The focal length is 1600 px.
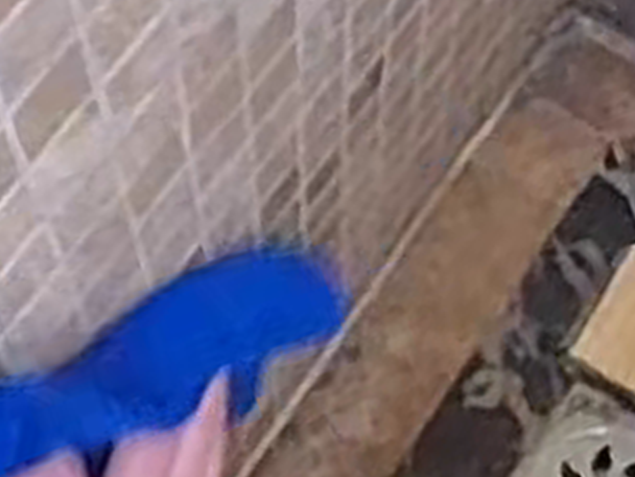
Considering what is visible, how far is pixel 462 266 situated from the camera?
0.810 m

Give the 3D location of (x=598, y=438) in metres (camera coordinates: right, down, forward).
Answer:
(0.138, 0.098, 0.778)

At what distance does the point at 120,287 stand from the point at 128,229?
0.079 feet

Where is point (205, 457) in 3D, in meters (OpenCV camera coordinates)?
(-0.038, 0.075, 0.552)

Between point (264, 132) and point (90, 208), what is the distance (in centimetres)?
10.5

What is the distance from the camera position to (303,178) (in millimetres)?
598

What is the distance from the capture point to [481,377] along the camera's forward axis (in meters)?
0.789

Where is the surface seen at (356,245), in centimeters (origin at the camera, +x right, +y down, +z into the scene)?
(1.7, 0.3, 70.4)

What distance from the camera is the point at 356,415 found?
778 millimetres

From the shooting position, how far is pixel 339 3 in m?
0.521

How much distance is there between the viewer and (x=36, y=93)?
375 millimetres

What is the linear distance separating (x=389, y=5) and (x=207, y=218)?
111 millimetres

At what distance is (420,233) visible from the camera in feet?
2.671

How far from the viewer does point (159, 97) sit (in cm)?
43.8

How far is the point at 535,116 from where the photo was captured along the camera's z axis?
0.844 metres
